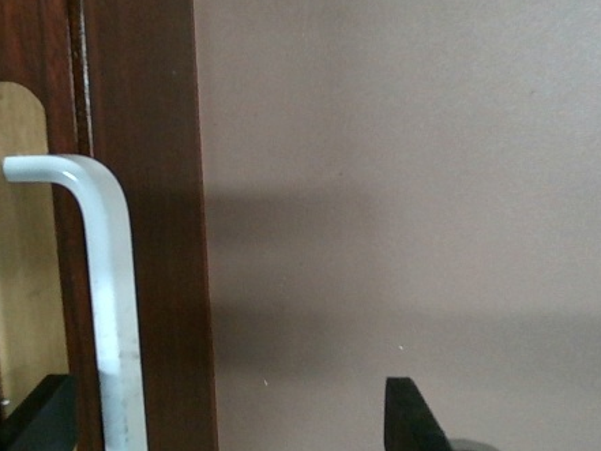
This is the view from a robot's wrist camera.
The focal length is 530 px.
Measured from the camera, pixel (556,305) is 27 centimetres away.
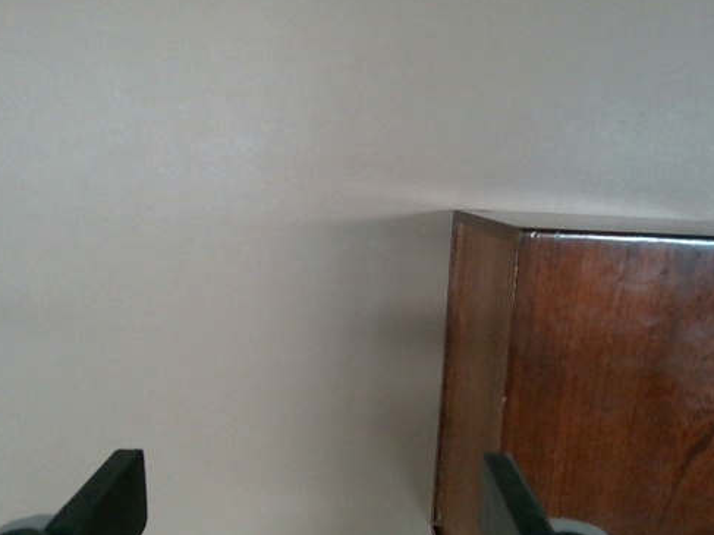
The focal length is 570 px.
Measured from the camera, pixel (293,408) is 60 centimetres away.
